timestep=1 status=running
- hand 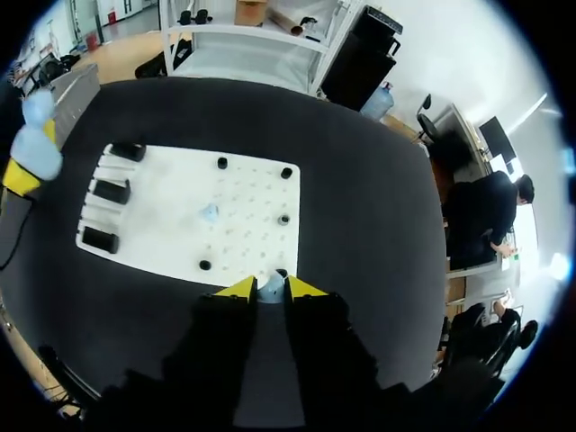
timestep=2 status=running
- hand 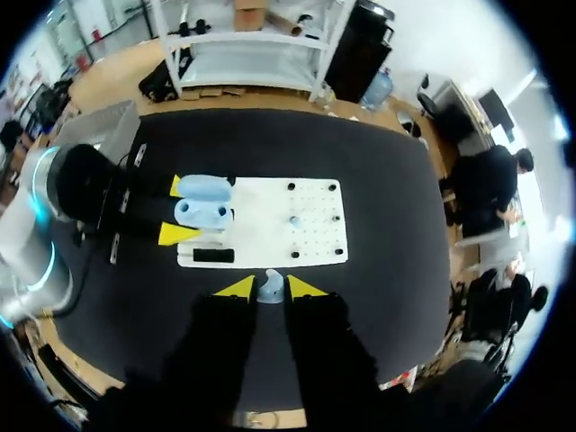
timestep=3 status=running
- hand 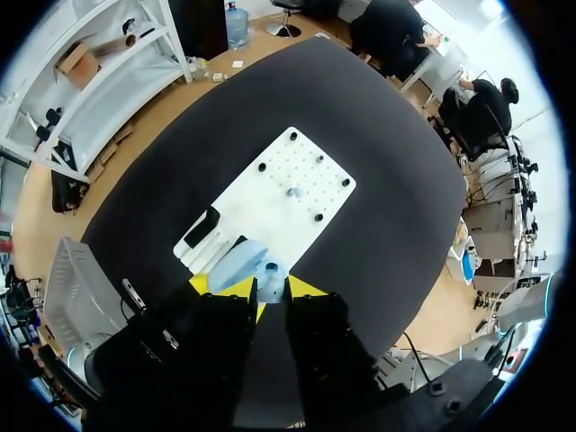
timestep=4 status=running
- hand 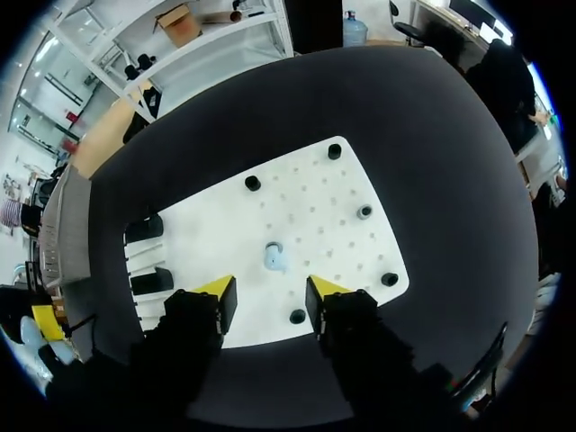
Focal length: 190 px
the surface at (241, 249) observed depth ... 164 mm
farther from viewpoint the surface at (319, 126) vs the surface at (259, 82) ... The surface at (259, 82)
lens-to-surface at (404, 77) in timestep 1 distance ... 1164 mm
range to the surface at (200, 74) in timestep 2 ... 1187 mm
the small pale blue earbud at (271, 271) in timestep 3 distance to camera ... 113 mm
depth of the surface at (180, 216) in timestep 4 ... 185 mm
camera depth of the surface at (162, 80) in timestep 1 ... 260 mm
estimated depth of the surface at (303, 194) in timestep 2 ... 345 mm
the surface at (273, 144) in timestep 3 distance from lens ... 312 mm
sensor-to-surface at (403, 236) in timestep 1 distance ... 271 mm
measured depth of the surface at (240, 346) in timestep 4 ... 143 mm
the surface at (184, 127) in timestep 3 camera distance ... 305 mm
